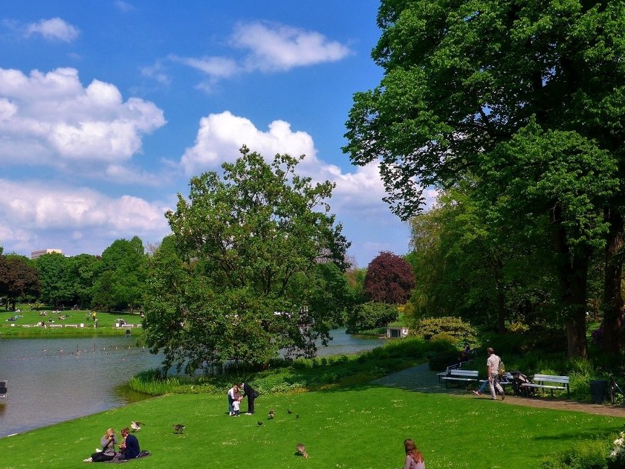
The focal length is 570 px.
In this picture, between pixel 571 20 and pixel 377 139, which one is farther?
pixel 377 139

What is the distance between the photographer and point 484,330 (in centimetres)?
4539

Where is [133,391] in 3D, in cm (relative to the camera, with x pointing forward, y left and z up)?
(3803, 1214, -1061)

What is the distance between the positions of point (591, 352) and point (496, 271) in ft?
45.9

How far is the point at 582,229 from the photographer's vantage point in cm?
1925

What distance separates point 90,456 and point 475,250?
89.6 ft

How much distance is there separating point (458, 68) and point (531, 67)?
2.54 metres

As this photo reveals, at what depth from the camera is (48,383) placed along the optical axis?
41101 millimetres

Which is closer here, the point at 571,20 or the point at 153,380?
the point at 571,20

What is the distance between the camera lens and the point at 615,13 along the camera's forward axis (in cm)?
1960

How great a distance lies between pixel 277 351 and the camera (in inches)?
1464

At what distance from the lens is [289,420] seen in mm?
22209

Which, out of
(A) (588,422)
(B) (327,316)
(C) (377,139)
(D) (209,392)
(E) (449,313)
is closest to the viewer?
(A) (588,422)

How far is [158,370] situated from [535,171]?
31.1 m

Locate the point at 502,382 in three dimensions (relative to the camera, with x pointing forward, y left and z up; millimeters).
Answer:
(23029, -7461, -5839)

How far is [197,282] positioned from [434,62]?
20.9 meters

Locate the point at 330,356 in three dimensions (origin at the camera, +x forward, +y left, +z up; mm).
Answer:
(46891, -1419, -9978)

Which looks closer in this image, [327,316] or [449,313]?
[327,316]

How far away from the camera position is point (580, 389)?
67.1 feet

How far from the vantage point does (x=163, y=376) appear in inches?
1580

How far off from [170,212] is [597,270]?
26266 millimetres

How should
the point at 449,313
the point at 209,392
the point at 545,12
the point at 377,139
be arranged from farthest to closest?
1. the point at 449,313
2. the point at 209,392
3. the point at 377,139
4. the point at 545,12

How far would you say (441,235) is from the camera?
139 feet
